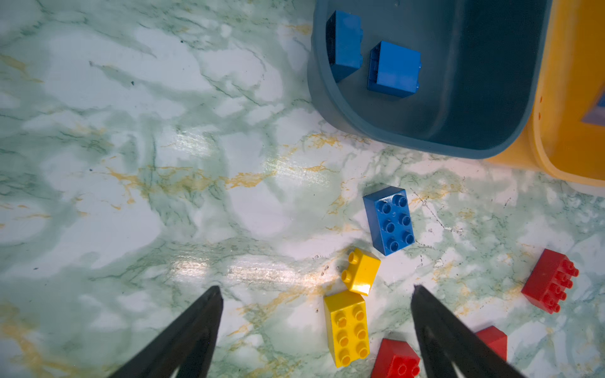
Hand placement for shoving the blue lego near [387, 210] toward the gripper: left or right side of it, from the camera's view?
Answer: right
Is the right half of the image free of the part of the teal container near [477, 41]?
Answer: no
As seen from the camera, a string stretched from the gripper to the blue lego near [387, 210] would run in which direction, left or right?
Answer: right
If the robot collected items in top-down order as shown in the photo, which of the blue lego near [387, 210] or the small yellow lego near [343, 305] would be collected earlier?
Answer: the blue lego
